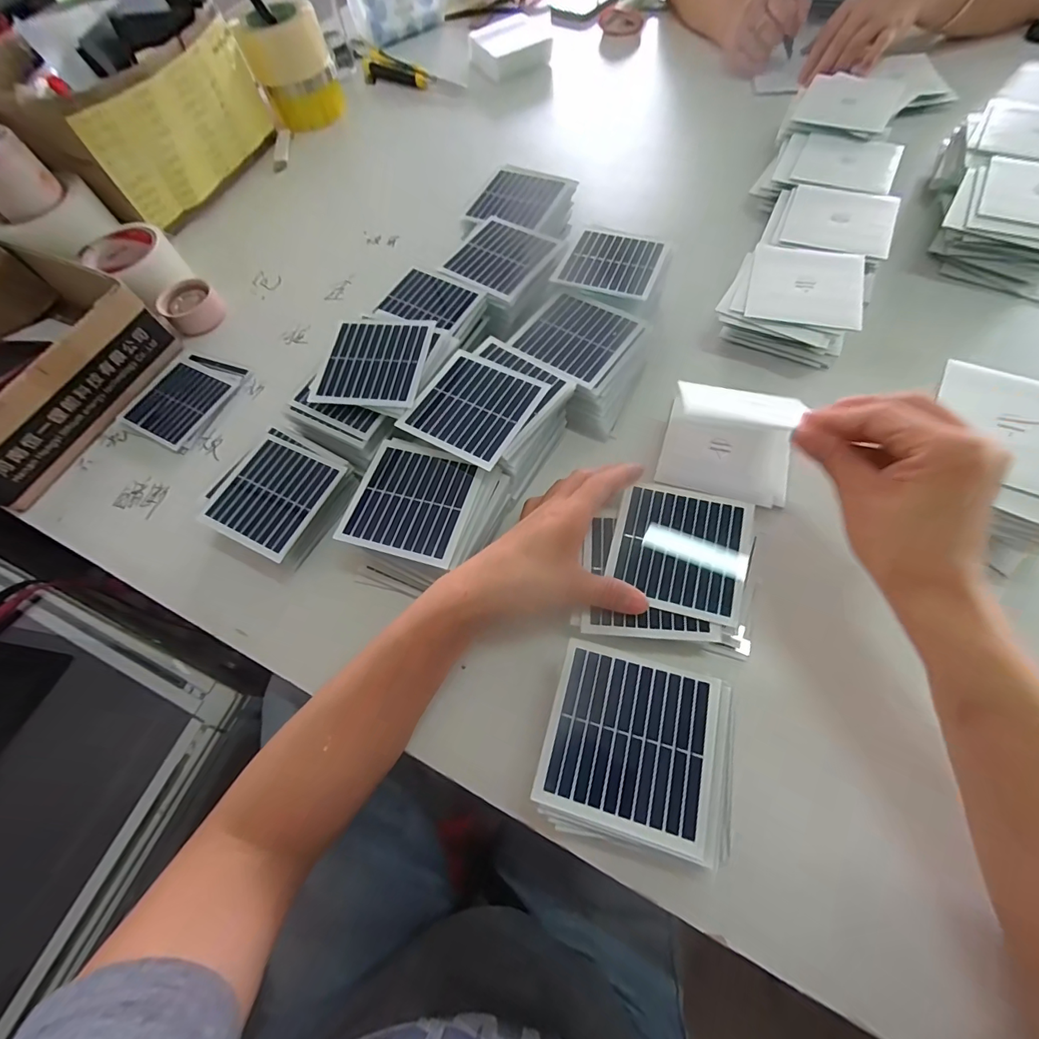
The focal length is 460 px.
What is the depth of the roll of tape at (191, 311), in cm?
50.4
